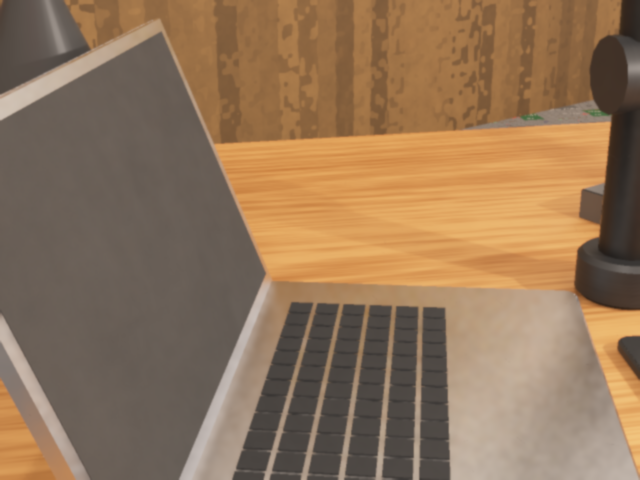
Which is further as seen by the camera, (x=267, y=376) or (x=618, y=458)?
(x=267, y=376)

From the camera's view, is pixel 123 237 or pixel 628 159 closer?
pixel 123 237

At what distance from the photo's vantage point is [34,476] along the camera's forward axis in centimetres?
50.2

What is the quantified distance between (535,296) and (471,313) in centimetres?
5.8

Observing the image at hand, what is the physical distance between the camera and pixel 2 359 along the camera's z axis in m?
0.360

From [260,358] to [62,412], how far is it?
227 mm

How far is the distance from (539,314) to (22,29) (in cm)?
38.9

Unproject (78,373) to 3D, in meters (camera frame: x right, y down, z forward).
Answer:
(-0.105, 0.058, 0.403)

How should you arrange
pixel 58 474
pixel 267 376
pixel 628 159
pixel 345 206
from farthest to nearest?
pixel 345 206 → pixel 628 159 → pixel 267 376 → pixel 58 474

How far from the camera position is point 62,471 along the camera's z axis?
0.376m

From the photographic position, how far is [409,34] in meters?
3.362

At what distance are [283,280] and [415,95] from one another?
110.45 inches

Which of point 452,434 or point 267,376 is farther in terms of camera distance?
point 267,376

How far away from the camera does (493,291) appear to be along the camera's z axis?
69.1 cm

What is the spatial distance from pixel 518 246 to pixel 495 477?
0.361 m

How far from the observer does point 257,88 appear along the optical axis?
3031 mm

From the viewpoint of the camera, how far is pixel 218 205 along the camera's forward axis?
0.648m

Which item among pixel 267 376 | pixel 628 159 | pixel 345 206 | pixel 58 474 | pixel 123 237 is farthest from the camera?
pixel 345 206

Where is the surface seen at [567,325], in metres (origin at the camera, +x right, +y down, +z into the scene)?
(0.169, 0.059, 0.637)

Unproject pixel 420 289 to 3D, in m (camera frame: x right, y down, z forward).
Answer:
(0.075, 0.037, 0.696)

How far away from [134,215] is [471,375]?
0.227 metres

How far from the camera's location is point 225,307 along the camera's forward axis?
23.60 inches

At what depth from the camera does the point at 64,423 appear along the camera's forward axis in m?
0.380
